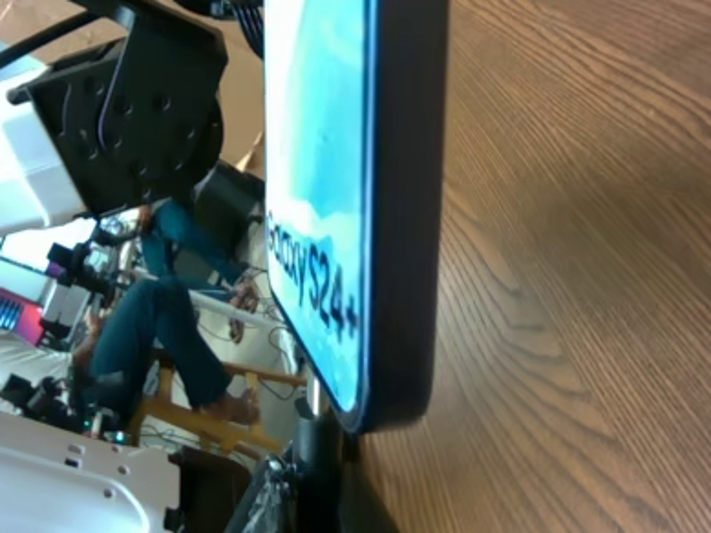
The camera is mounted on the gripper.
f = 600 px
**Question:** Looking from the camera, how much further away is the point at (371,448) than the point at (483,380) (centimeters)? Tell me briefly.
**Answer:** by 8.0 cm

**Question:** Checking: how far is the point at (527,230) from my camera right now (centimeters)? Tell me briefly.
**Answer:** Approximately 44.8 cm.

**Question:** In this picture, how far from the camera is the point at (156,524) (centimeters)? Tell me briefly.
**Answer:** Approximately 33.6 cm.

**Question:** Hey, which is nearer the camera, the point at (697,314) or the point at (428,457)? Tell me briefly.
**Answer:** It's the point at (697,314).

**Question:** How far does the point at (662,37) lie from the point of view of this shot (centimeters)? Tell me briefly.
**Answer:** 41.1 cm or so.

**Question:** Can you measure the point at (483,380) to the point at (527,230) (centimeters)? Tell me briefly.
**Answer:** Roughly 11.6 cm in a straight line.

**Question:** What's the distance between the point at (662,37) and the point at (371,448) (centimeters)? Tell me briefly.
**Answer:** Straight line: 37.9 cm.

